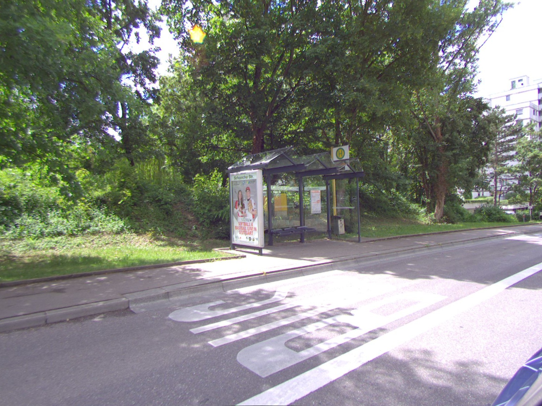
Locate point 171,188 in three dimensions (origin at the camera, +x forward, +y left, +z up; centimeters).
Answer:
(1637, 490, 66)

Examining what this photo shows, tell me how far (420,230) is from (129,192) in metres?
12.8

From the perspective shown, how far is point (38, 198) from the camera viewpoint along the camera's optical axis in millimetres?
11240

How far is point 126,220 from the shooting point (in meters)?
12.1

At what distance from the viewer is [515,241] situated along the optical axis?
14.0 metres

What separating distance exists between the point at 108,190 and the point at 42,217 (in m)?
2.50

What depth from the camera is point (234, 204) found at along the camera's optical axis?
9696mm

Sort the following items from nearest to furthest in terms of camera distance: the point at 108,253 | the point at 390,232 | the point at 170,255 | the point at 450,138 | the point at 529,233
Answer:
1. the point at 170,255
2. the point at 108,253
3. the point at 390,232
4. the point at 529,233
5. the point at 450,138

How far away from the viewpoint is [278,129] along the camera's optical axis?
1710 centimetres

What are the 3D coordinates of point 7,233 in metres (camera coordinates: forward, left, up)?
(9.69, 7.73, -0.87)

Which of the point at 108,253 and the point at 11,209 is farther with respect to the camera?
the point at 11,209

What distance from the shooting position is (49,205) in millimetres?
11354

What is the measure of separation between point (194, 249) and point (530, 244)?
1242cm

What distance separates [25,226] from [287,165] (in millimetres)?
8181

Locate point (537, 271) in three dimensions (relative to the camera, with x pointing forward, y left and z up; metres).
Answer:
(7.56, -5.87, -1.46)

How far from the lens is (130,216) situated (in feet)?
41.1

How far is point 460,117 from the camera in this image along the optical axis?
79.2 feet

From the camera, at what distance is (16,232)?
387 inches

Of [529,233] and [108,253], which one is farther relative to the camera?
[529,233]

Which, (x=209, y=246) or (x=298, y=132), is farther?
(x=298, y=132)

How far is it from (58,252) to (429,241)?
11808 mm

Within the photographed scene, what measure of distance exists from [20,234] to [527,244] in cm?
1744

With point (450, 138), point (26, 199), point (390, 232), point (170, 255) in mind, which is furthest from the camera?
point (450, 138)
